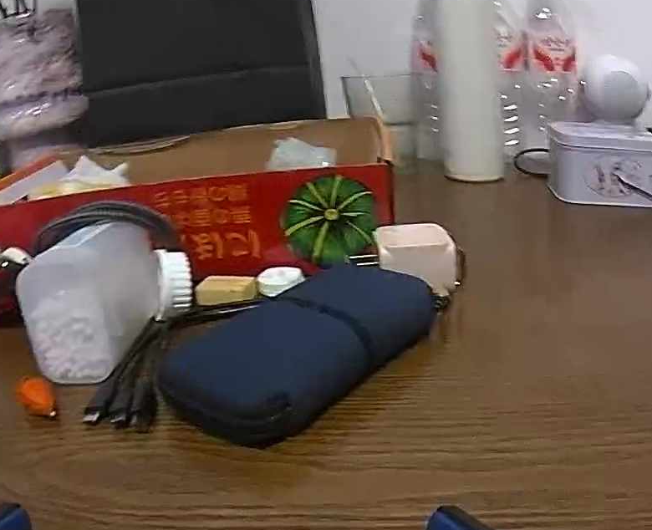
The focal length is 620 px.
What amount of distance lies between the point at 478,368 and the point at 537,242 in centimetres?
18.5

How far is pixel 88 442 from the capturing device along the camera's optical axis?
0.778 feet

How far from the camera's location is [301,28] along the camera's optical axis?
0.590 meters

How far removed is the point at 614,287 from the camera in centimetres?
34.7

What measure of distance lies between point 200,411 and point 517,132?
1.849 ft

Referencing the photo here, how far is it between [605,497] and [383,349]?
0.115m

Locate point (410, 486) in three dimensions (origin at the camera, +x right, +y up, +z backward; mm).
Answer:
(30, -75, -204)

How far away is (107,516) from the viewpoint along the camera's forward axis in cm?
19.5

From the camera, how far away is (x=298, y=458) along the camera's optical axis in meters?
0.222

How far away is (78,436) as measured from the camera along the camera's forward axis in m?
0.241

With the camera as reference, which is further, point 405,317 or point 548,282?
point 548,282

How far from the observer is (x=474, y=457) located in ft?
0.709

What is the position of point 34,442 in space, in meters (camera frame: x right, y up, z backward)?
(-0.124, -0.074, -0.238)

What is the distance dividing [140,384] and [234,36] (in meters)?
0.444

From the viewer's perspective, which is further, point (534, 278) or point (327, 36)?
point (327, 36)

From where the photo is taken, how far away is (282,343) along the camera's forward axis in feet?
0.822

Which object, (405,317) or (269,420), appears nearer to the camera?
(269,420)
